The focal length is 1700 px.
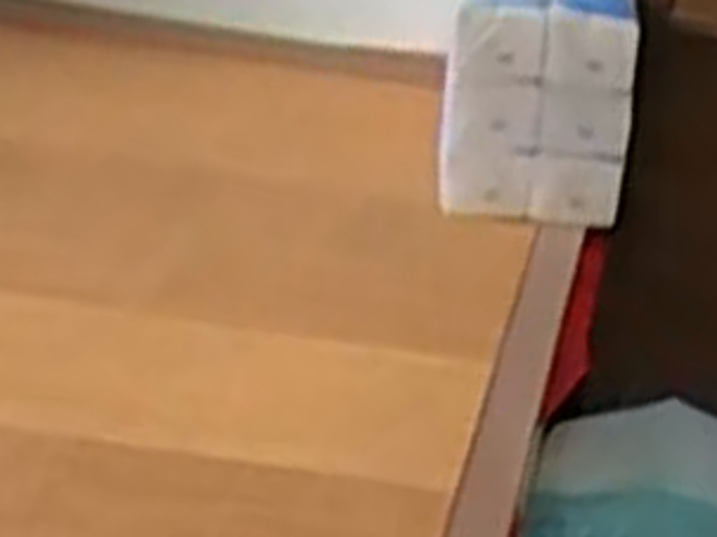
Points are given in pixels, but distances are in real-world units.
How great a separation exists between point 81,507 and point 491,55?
0.654m

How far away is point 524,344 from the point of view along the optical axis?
60.90 inches

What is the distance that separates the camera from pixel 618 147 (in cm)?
174.5

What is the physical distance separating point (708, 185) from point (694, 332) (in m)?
0.173

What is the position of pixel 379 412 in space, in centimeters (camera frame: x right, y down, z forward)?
(1.8, 12.1, 143.3)

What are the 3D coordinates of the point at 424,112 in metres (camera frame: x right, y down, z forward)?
(0.078, -0.182, 1.995)

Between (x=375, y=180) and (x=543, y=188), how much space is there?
0.637 ft

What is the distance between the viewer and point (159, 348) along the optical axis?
4.890 ft

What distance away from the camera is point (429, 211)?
1.817 m

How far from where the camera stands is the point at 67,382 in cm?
148.6

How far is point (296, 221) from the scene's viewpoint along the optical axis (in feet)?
5.748

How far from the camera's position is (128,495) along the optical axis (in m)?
1.310

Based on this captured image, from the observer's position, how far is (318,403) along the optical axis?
1.434m

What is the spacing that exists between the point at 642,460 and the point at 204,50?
847 millimetres

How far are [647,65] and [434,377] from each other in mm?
436

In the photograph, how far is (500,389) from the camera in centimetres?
148.3

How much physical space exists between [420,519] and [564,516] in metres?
0.491

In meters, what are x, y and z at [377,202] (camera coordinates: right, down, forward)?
(0.021, -0.070, 1.806)
